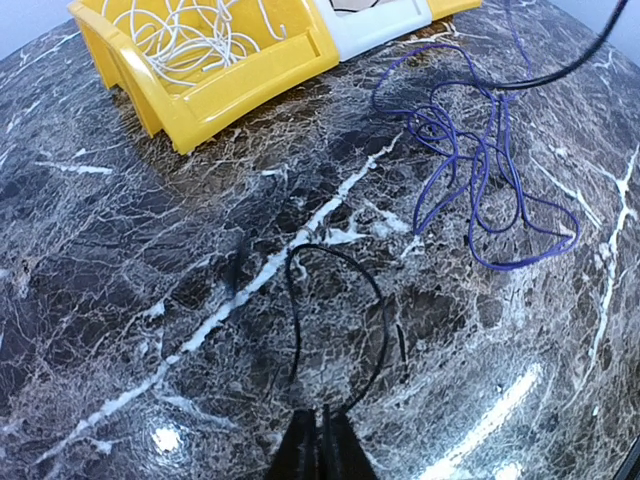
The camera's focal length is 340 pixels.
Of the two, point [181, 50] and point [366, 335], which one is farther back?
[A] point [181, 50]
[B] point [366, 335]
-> A
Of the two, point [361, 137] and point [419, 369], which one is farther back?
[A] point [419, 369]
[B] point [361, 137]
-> B
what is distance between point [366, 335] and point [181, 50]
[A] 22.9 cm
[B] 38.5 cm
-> A
